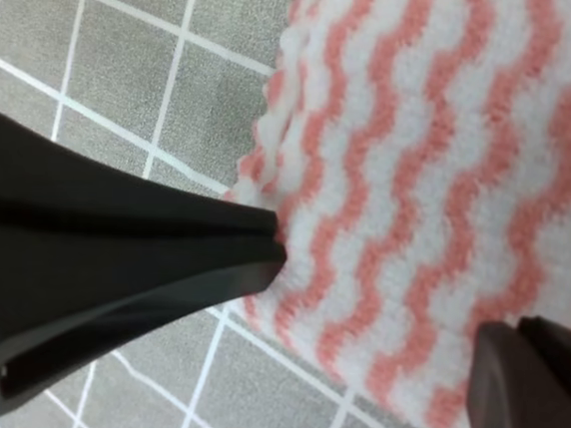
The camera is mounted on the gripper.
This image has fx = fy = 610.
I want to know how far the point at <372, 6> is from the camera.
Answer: around 15.0 cm
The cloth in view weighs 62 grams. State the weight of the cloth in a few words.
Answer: 62 grams
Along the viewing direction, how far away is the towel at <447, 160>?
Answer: around 14.2 cm
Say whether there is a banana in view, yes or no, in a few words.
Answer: No, there isn't one.
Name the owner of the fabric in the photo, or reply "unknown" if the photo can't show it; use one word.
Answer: Unknown
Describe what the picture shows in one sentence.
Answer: Black gripper fingers are positioned at a white cloth with wavy reddish-pink stripes, which lies on a gray surface marked with a grid of white lines.
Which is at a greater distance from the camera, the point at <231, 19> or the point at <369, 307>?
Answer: the point at <231, 19>
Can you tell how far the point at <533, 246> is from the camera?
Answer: around 13.4 cm
